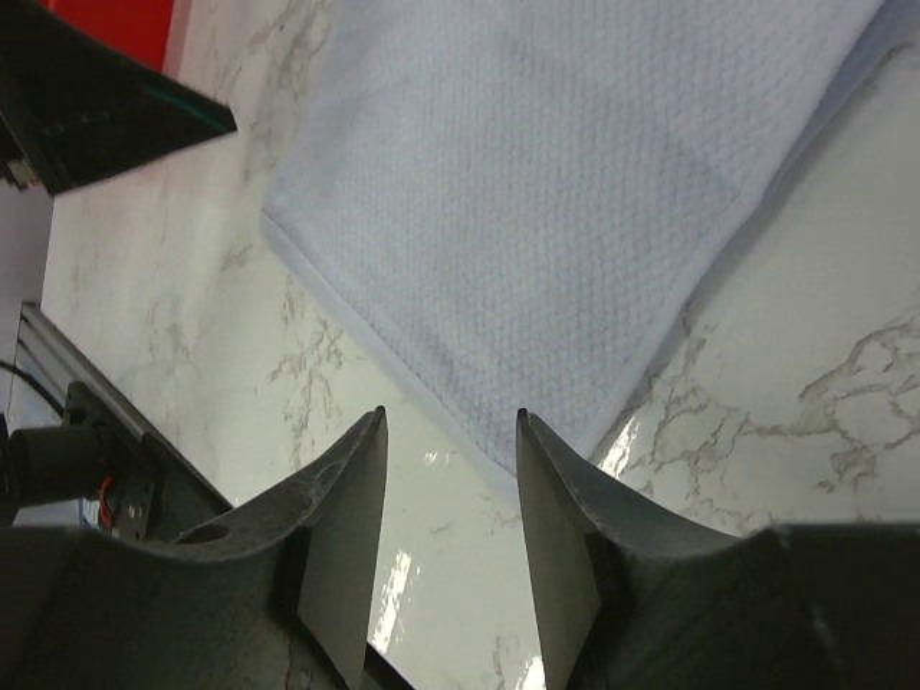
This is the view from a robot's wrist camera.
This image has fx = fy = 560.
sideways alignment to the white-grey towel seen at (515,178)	2.7cm right
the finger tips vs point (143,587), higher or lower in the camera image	higher
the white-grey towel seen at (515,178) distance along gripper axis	12.2cm
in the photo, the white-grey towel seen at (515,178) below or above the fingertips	above
